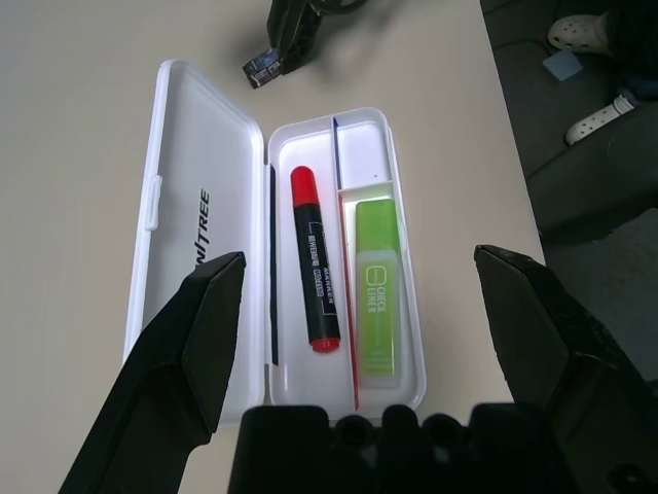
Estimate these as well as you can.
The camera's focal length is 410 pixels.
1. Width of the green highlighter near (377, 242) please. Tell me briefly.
Edge to edge, the green highlighter near (377, 242) spans 2.4 centimetres.
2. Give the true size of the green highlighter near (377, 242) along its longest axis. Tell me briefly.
A ruler laid along the green highlighter near (377, 242) would read about 11.0 centimetres.
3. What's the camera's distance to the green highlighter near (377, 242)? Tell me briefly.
Relative to the camera, the green highlighter near (377, 242) sits at a depth of 24.2 centimetres.
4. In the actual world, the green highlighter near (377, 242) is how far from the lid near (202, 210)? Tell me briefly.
The distance of the green highlighter near (377, 242) from the lid near (202, 210) is about 10.2 centimetres.
